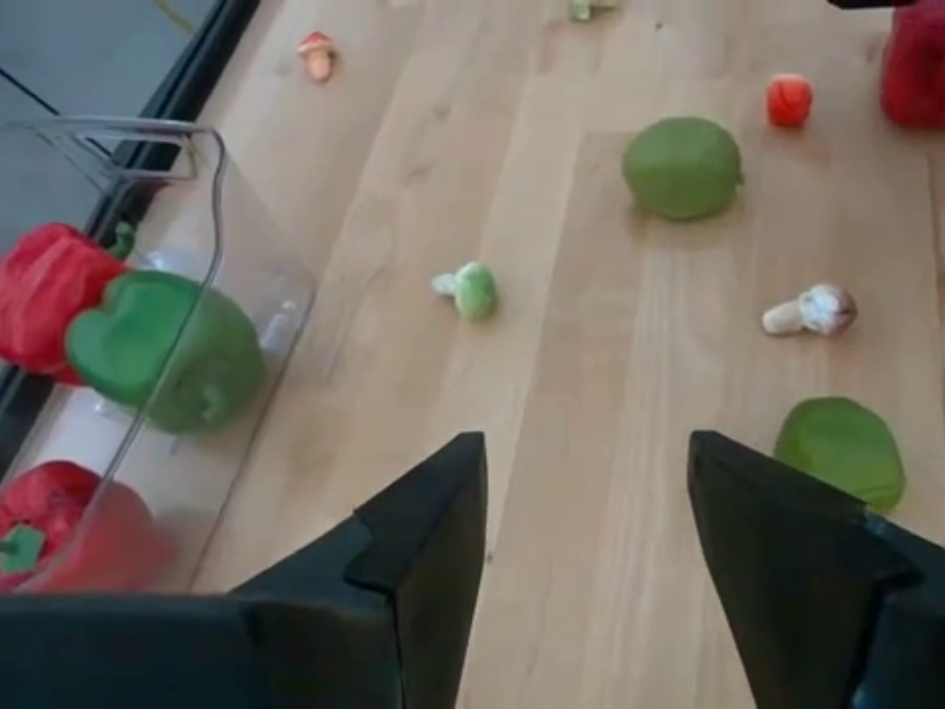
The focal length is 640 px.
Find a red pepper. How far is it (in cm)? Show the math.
Pixel: (54, 274)
Endpoints: (19, 366), (75, 229)
Size in the image = √((75 - 19)² + (366 - 229)²) = 148 px
Physical size ≈ 7.7 cm
Distance from the camera = focal length · physical size / size in the image = 640 · 7.7 / 148 = 33.3 cm
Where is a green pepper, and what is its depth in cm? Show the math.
Pixel: (119, 343)
Endpoints: (135, 407), (203, 289)
Size in the image = √((203 - 135)² + (407 - 289)²) = 136 px
Physical size ≈ 6.2 cm
Distance from the camera = focal length · physical size / size in the image = 640 · 6.2 / 136 = 29.2 cm
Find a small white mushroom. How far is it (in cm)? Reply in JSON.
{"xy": [819, 312], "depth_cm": 29.1}
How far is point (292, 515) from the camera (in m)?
0.322
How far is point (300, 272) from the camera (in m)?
0.393
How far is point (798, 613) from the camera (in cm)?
7.2
